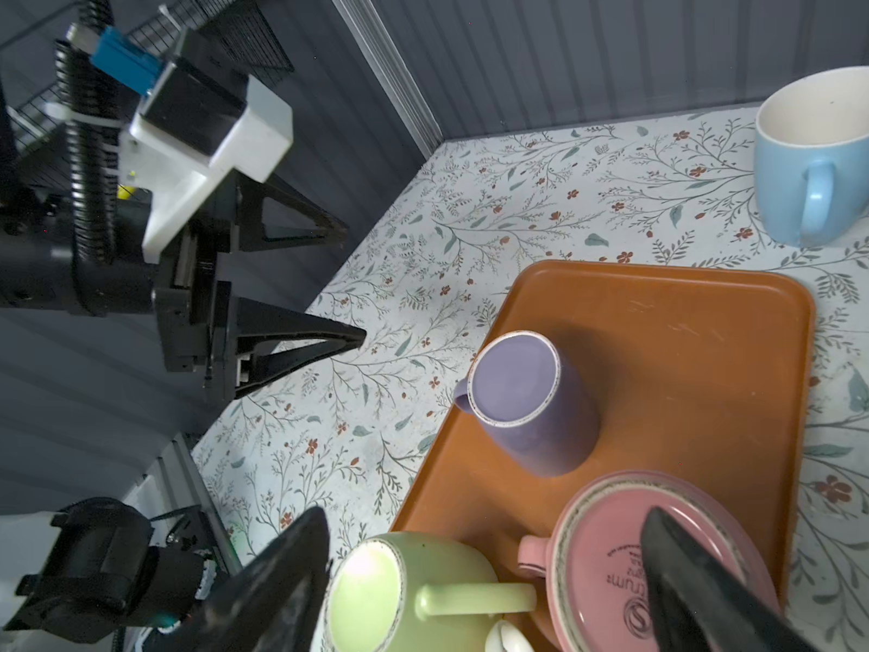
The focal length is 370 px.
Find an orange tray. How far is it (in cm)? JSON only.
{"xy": [686, 347], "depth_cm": 30.8}
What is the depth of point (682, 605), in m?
0.080
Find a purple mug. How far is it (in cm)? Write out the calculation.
Pixel: (523, 392)
Endpoints: (481, 352), (588, 455)
Size in the image = √((588 − 481)² + (455 − 352)²) = 149 px
Physical size ≈ 11.3 cm
Distance = focal length × physical size / size in the image = 370 × 11.3 / 149 = 28.1 cm
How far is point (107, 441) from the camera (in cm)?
56.2
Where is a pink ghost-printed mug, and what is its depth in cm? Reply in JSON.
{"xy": [589, 558], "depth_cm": 16.1}
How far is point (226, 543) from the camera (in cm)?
42.7
